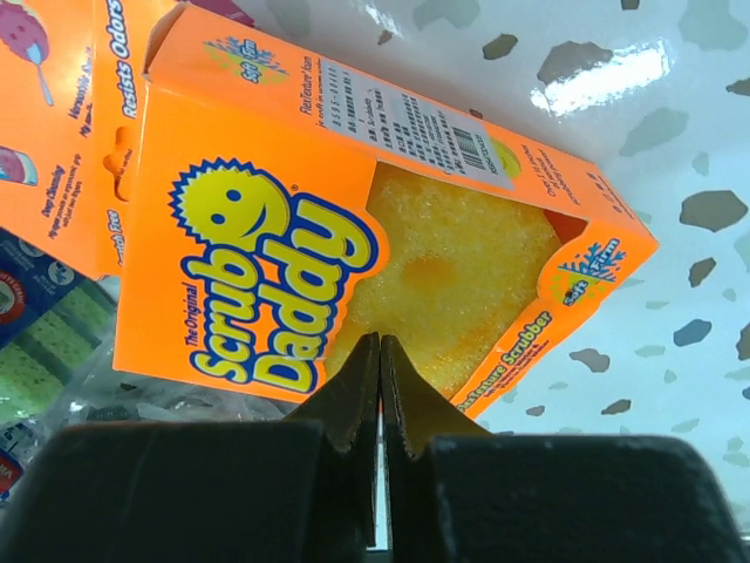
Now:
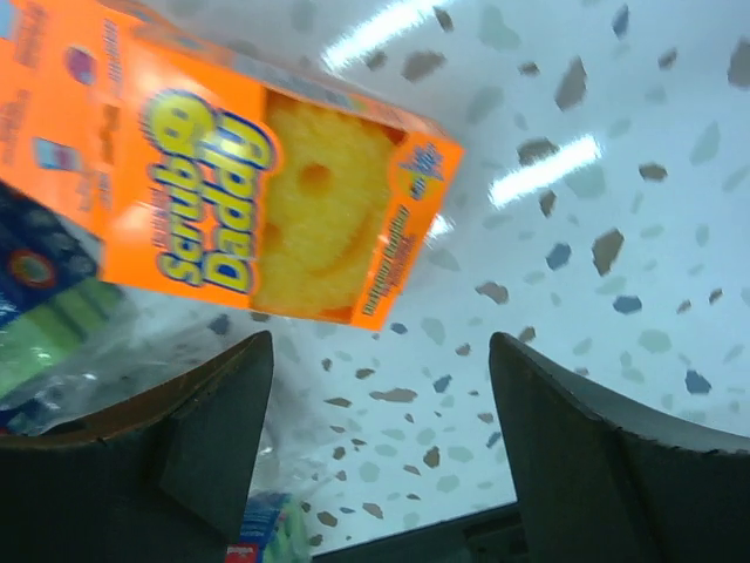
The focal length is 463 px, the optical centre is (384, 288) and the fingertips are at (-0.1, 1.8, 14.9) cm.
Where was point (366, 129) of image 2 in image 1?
[522, 215]
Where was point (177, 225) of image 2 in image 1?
[219, 325]
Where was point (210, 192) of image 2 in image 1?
[271, 293]
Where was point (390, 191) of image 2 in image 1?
[534, 294]
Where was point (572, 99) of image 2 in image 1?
out of view
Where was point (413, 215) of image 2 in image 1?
[556, 321]
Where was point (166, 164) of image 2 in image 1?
[210, 258]
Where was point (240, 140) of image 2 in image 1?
[325, 232]
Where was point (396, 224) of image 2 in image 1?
[529, 330]
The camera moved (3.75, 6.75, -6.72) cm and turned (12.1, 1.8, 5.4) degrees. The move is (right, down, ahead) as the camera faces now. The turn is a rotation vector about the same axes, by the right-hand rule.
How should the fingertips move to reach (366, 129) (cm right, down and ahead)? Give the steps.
Same point in image 1: (522, 215)
Lens distortion: small
With the camera's turn undone = (522, 215) rotated by (-12.1, -1.8, -5.4) degrees = (502, 302)
Shift in y = 302 - 129 = 173 px
Pixels from centre = 302 - 288 = 14 px
Depth = (focal length * move down - pixels from centre * move ahead) / shift = (463 * 6.75 - 14 * (-6.72)) / 173 = (3125.25 - (-94.08)) / 173 = 3219.33 / 173 = 18.6 cm
Right of the camera = (x - centre x) * depth / focal length = (366 - 384) * 18.6 / 463 = -0.7 cm
Down from the camera = (y - centre y) * depth / focal length = (129 - 288) * 18.6 / 463 = -6.4 cm
Offset = (right, down, depth) - fingertips = (-0.7, -6.4, 18.6) - (-0.1, 1.8, 14.9) = (-0.6, -8.2, 3.7) cm
Between the fingers? no
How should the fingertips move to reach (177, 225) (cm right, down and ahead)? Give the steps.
Same point in image 1: (219, 325)
Lens distortion: small
With the camera's turn undone = (219, 325) rotated by (-12.1, -1.8, -5.4) degrees = (204, 445)
Shift in y = 445 - 225 = 220 px
Pixels from centre = 445 - 288 = 157 px
Depth = (focal length * move down - pixels from centre * move ahead) / shift = (463 * 6.75 - 157 * (-6.72)) / 220 = (3125.25 - (-1055.04)) / 220 = 4180.29 / 220 = 19.0 cm
Right of the camera = (x - centre x) * depth / focal length = (177 - 384) * 19.0 / 463 = -8.5 cm
Down from the camera = (y - centre y) * depth / focal length = (225 - 288) * 19.0 / 463 = -2.6 cm
Offset = (right, down, depth) - fingertips = (-8.5, -2.6, 19.0) - (-0.1, 1.8, 14.9) = (-8.4, -4.4, 4.1) cm
Between the fingers? no
